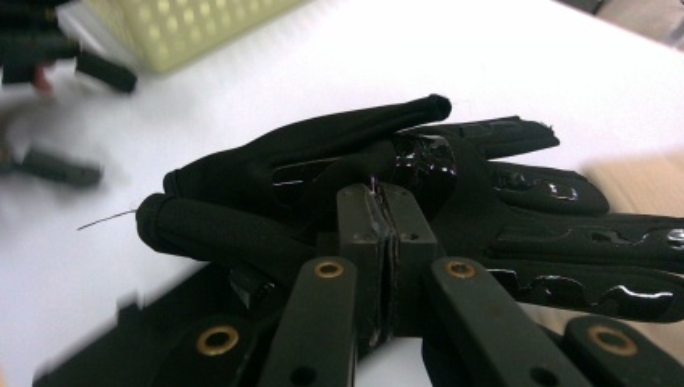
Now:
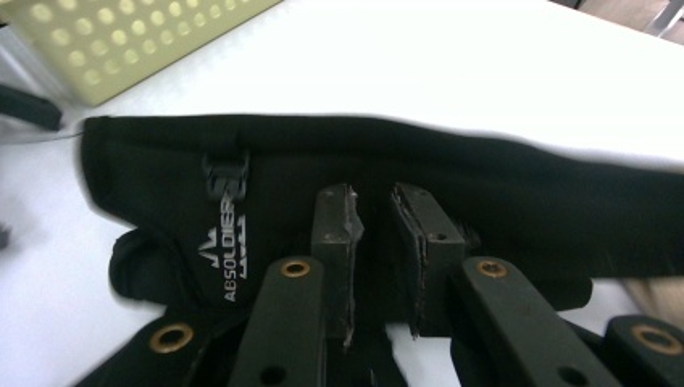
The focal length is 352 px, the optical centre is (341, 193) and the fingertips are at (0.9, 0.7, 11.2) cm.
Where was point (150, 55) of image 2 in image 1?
[210, 33]
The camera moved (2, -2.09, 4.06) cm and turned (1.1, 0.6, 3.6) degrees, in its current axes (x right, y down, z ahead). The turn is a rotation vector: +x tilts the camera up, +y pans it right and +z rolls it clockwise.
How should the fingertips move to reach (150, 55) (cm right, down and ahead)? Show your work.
In image 1: (210, 33)
Lens distortion: small
Without the rotation = (210, 33) rotated by (-1.1, -0.6, -3.6) degrees = (197, 49)
Parallax in x = 197 - 150 = 47 px
Pixels from centre = 197 - 341 = -144 px
Depth = (focal length * move right - pixels from centre * move ahead) / parallax = (352 * 2 - (-144) * 4.06) / 47 = (704 - (-584.64)) / 47 = 1288.64 / 47 = 27.4 cm
Right of the camera = (x - centre x) * depth / focal length = (150 - 341) * 27.4 / 352 = -14.9 cm
Down from the camera = (y - centre y) * depth / focal length = (55 - 193) * 27.4 / 352 = -10.7 cm
Offset = (right, down, depth) - fingertips = (-14.9, -10.7, 27.4) - (0.9, 0.7, 11.2) = (-15.8, -11.4, 16.2) cm
If I closed now, would that point be between the fingertips? no
